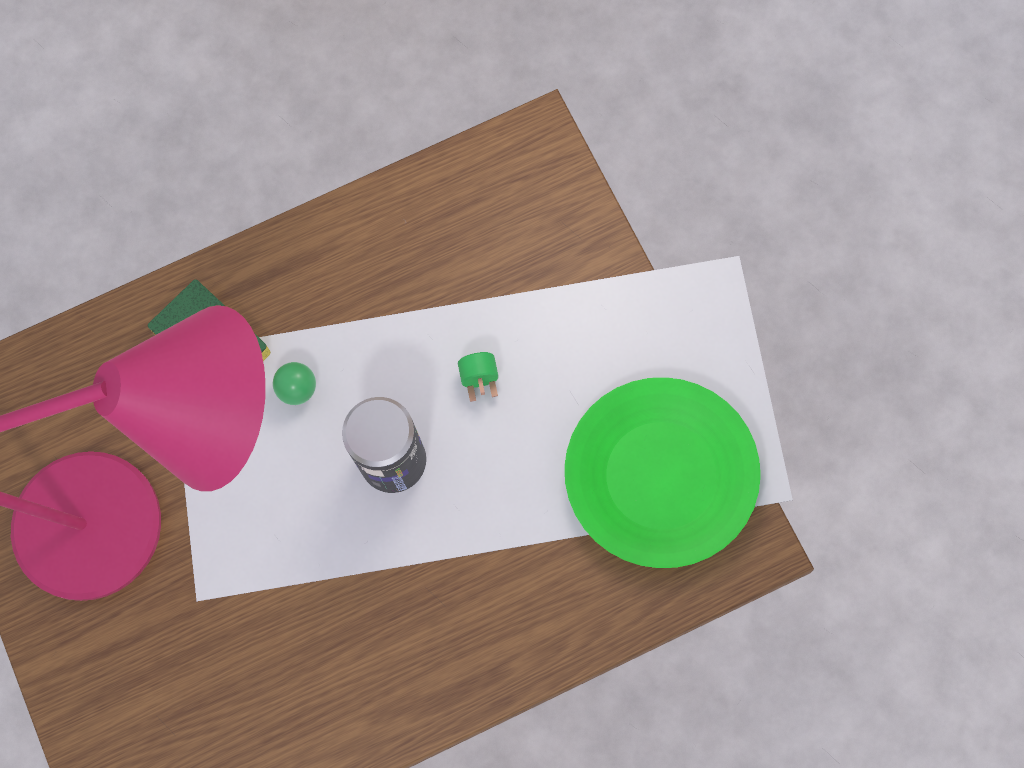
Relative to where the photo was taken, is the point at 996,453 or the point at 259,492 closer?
the point at 259,492

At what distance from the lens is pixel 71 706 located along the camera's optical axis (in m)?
1.474

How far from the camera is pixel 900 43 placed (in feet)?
7.586

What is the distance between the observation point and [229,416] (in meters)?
1.139

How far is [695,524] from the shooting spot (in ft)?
4.877

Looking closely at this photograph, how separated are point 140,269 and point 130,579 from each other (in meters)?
0.873

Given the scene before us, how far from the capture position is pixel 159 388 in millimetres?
1125

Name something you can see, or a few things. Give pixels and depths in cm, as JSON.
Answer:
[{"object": "ball", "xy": [294, 383], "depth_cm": 150.8}, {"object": "plug", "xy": [478, 373], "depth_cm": 150.3}]

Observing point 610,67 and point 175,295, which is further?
point 610,67

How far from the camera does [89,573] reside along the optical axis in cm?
149.1

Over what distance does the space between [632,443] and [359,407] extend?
0.914 feet

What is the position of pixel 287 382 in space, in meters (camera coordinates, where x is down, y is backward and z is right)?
(-0.001, -1.508, -0.219)

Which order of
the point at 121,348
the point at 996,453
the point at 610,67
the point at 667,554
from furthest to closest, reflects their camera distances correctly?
the point at 610,67
the point at 996,453
the point at 121,348
the point at 667,554

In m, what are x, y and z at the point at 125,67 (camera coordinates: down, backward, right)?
(-0.484, -2.363, -0.591)

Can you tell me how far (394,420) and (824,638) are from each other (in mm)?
903

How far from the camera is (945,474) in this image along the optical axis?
2.128m

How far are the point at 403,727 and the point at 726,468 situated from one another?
1.297ft

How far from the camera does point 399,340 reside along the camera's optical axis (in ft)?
5.116
